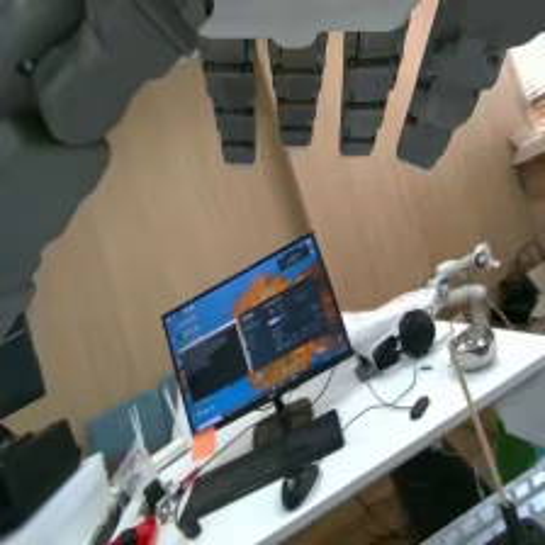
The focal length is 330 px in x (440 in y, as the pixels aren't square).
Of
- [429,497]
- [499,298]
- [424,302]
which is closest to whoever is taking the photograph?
[429,497]

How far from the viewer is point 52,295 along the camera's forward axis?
103.64 inches

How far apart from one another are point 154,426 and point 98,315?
841mm

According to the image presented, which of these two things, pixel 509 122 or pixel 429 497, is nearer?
pixel 429 497

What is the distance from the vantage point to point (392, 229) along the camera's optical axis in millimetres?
2721

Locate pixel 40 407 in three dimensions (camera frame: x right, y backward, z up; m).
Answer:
(-1.838, -2.575, -0.801)

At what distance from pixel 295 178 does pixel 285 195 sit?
0.215 meters

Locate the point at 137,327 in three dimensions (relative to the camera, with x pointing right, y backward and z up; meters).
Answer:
(-1.116, -2.678, -0.340)

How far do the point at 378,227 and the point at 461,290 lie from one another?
76.1cm

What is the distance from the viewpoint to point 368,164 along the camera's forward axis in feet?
8.946

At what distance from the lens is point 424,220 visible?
2.953m

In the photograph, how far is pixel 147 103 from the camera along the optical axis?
2.797 meters

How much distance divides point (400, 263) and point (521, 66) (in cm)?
206.7

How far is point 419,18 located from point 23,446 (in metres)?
3.465

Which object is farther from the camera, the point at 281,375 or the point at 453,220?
the point at 453,220

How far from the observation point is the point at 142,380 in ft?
8.719

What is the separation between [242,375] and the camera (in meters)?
1.065

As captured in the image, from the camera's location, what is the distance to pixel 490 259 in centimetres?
265.3

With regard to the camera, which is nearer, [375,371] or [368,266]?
[375,371]

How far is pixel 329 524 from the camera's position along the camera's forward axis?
164.7 centimetres

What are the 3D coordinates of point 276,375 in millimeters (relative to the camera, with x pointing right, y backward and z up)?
(0, -1054, -249)

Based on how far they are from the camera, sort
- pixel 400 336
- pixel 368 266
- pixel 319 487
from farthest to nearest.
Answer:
pixel 368 266, pixel 400 336, pixel 319 487

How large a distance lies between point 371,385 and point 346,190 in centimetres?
185.6
